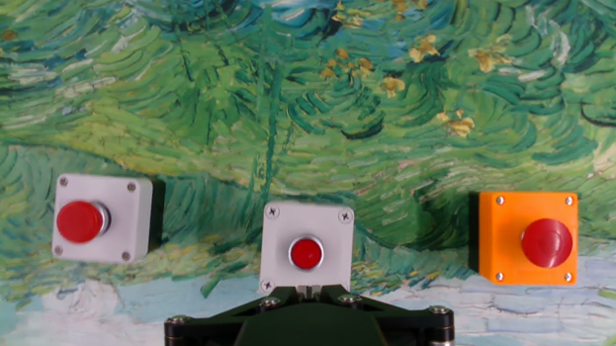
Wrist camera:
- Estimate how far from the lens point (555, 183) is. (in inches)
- 17.3 inches.
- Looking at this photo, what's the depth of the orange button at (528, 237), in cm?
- 35.7 centimeters.
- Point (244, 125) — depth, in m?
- 0.447 meters.
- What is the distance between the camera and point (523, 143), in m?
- 0.440 meters.
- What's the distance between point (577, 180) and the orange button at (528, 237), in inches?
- 5.0 inches.
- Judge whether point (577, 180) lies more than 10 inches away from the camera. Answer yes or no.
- Yes.
